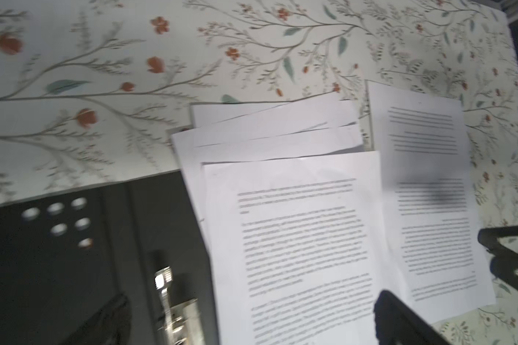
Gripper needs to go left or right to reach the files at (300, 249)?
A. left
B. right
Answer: B
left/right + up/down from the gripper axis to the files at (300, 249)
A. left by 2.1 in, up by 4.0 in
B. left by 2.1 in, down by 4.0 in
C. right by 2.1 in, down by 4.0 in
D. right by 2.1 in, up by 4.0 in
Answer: C
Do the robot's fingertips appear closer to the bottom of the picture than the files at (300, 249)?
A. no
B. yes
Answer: B
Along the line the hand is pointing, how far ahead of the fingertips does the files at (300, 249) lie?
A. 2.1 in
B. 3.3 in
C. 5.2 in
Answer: C
